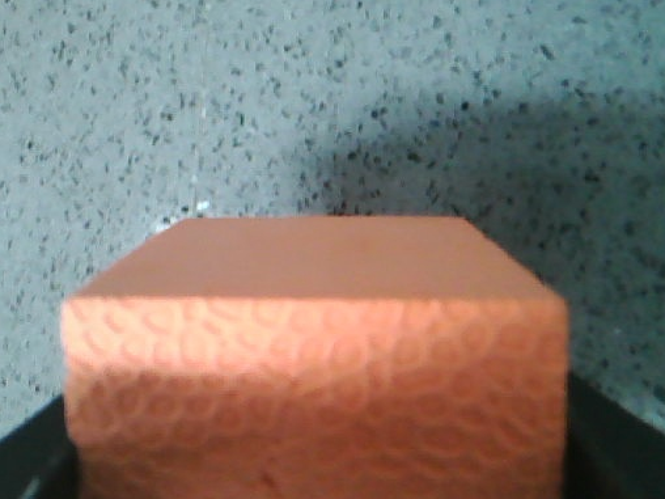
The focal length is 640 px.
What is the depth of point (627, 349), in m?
0.147
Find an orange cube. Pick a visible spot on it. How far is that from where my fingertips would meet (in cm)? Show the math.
Where the fingertips would meet: pixel (321, 368), depth ≈ 11.7 cm
Orange cube: pixel (296, 368), depth ≈ 7.4 cm
Forward = object depth - fingertip depth = 7.4 - 11.7 = -4.3 cm
Right of the fingertips ≈ -0.3 cm
Down from the fingertips ≈ -1.2 cm
Total distance = √(forward² + right² + down²) = √((-4.3)² + (-0.3)² + (-1.2)²) = 4.5 cm
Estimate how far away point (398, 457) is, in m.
0.074
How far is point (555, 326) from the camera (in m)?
0.073
